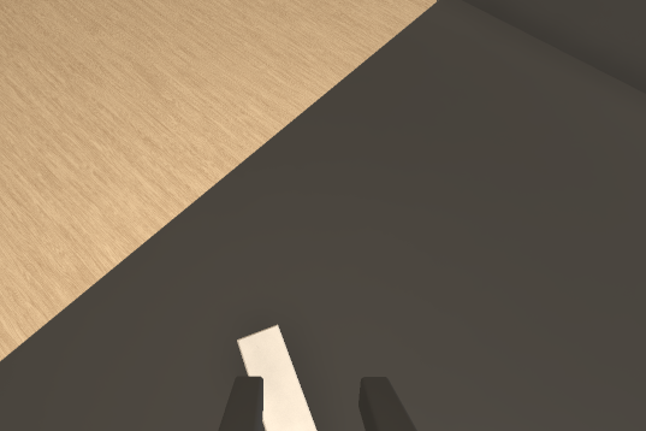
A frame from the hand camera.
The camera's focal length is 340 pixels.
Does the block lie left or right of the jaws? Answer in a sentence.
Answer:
To line up with the block, the gripper must shift left.
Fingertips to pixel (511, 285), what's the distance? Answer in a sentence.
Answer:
The gap from the gripper tips to pixel (511, 285) is around 31.2 centimeters.
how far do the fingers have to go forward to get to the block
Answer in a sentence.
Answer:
The along-axis distance from the fingertips to the block works out to 12.7 centimeters.
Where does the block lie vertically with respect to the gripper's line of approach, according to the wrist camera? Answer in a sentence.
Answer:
In the eye-in-hand camera, the up/down gap between the gripper's aim and the block is 12.0 centimeters down.
